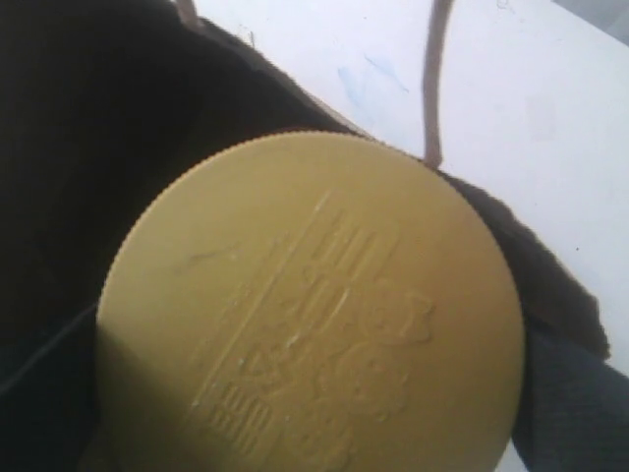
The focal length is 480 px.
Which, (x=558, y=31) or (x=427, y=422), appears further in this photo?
(x=558, y=31)

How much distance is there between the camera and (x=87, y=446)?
7.0 cm

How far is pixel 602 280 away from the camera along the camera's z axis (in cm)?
43.2

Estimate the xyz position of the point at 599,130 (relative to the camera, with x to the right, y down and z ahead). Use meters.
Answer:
(0.270, -0.080, 0.463)

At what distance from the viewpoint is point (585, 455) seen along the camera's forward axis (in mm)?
58

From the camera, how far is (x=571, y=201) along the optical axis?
17.55 inches

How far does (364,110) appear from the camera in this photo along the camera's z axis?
0.447 m

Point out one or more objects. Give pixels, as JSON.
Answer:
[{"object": "gold lid", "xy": [314, 305]}]

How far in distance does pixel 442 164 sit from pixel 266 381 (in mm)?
396

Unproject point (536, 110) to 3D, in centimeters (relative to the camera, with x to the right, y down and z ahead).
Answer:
(21.1, -9.9, 46.2)

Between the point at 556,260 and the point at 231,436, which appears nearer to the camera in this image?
the point at 231,436

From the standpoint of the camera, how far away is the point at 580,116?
465 millimetres

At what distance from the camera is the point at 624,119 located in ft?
1.532

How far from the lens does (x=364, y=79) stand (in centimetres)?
45.4

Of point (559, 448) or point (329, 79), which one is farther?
point (329, 79)

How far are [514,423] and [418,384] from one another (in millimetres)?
14

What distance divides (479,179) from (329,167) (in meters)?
0.389
